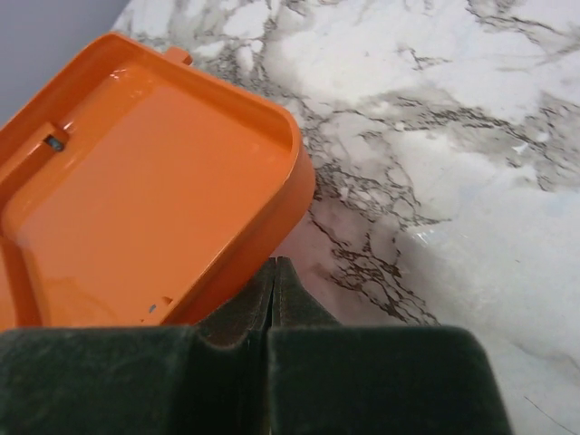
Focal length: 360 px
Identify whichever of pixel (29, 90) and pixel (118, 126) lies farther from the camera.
pixel (29, 90)

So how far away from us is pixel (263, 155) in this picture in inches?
6.4 inches

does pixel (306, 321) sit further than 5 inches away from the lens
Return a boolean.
false

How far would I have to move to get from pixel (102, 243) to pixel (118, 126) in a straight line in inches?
3.2 inches

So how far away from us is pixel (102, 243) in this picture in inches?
7.2 inches

